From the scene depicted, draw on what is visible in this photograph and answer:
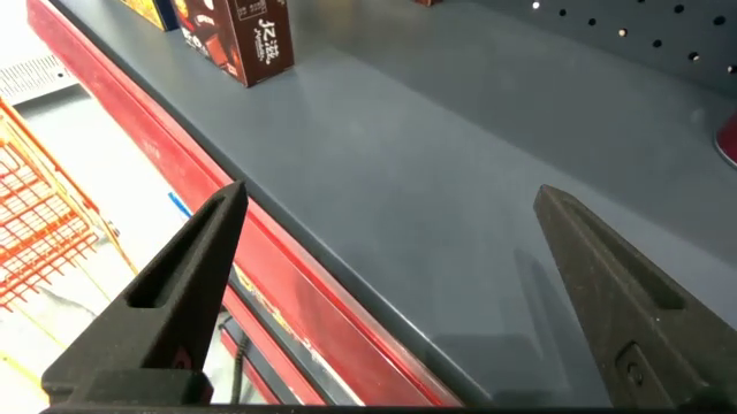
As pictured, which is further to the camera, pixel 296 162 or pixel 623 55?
pixel 623 55

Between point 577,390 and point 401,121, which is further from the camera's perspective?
point 401,121

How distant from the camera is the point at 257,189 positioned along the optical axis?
22.1cm

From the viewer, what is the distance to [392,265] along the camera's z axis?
7.22 inches

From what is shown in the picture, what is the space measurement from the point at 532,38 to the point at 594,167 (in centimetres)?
18.9

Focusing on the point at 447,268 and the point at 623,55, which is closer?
the point at 447,268

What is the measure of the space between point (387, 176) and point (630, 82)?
0.25 m

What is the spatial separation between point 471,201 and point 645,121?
6.77 inches

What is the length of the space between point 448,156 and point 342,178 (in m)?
0.07

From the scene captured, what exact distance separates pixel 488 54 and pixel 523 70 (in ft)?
0.12

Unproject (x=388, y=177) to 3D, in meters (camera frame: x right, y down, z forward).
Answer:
(0.013, -0.017, 0.224)

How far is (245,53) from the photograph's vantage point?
0.879 feet

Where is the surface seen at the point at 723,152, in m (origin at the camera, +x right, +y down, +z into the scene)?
(0.244, -0.037, 0.255)

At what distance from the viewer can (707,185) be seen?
233 millimetres

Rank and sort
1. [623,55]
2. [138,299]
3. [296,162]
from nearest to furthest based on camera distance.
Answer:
1. [138,299]
2. [296,162]
3. [623,55]

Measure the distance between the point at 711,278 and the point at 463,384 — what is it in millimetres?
149

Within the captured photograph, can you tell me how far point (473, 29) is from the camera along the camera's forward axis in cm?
37.4

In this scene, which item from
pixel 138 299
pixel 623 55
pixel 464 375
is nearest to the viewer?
pixel 138 299

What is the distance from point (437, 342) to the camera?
0.16 metres

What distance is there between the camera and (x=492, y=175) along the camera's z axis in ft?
0.75

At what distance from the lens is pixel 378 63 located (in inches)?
12.50

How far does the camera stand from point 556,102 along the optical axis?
28.9 centimetres

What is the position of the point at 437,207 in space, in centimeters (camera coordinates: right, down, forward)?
(3.9, 0.1, 20.9)
